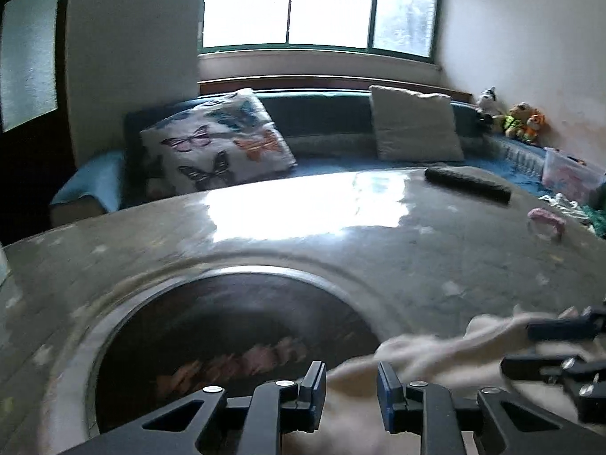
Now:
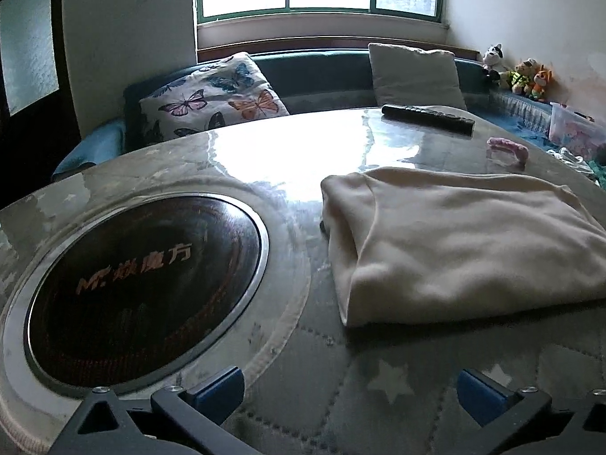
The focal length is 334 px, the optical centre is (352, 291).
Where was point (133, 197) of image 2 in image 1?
[192, 264]
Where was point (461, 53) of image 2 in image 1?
[454, 96]
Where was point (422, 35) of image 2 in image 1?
[416, 76]
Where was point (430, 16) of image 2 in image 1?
[424, 57]
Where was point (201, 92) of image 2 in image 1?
[205, 128]
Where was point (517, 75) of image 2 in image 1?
[511, 119]
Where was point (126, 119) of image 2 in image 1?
[126, 150]
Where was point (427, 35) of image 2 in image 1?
[421, 77]
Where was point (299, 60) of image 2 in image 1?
[302, 99]
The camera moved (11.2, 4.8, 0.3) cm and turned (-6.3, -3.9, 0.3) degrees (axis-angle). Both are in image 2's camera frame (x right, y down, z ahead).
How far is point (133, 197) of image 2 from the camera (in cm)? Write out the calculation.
Match in image 1: (192, 264)
Lens distortion: too large to triangulate
Estimated depth ≈ 31.6 cm
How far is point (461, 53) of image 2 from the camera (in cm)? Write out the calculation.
Match in image 1: (454, 96)
Lens distortion: too large to triangulate
Estimated depth ≈ 203.9 cm
